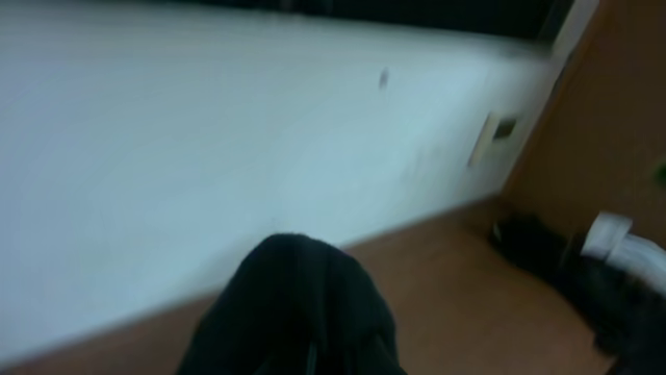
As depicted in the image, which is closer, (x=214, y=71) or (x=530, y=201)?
(x=214, y=71)

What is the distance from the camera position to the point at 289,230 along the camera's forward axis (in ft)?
1.837

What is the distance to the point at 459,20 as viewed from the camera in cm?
57.6

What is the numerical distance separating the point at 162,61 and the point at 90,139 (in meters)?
0.104

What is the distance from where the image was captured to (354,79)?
0.474m

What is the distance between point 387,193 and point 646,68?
0.594 meters

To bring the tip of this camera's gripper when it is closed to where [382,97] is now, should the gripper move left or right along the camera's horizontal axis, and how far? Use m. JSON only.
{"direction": "right", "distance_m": 0.076}

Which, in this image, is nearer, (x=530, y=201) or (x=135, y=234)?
(x=135, y=234)

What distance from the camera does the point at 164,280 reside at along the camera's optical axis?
0.467 metres

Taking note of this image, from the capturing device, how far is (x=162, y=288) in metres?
0.472

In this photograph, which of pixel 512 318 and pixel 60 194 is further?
pixel 512 318

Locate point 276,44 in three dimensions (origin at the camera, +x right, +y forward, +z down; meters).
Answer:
(-0.066, 0.386, -0.165)

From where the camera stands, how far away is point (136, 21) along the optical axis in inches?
11.95

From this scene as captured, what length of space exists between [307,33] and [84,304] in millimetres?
432

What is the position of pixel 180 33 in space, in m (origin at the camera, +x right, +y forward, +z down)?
(-0.149, 0.326, -0.150)

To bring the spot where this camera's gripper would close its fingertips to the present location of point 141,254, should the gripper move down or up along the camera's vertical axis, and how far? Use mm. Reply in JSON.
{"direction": "down", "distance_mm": 50}

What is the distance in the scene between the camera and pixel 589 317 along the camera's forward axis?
0.612m

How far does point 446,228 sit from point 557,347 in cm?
30.1

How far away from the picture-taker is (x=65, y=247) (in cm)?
36.7

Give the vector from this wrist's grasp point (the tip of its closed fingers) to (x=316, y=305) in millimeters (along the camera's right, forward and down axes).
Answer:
(-3, -13, -5)

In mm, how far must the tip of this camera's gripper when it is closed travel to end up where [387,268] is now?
558

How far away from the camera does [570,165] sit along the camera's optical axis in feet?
2.708

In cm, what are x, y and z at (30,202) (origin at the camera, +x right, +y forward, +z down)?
(-29.6, 32.7, 1.4)

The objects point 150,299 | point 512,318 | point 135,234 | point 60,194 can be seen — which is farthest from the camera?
point 512,318

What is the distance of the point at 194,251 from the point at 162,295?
0.082 m

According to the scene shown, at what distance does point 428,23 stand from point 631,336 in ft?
1.582

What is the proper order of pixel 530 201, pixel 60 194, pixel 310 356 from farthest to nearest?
pixel 530 201 → pixel 60 194 → pixel 310 356
